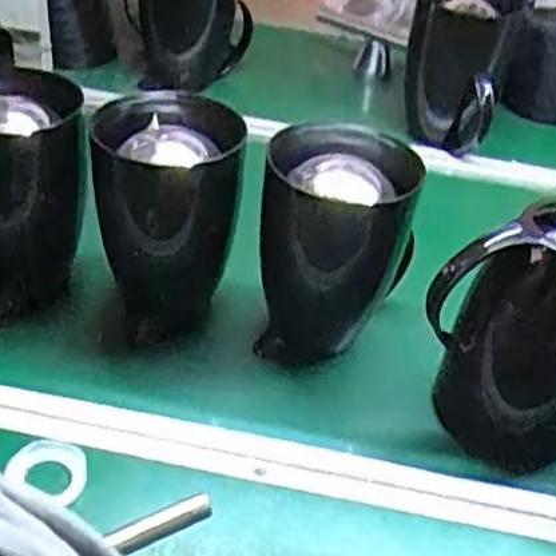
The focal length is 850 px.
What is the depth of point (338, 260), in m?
0.70
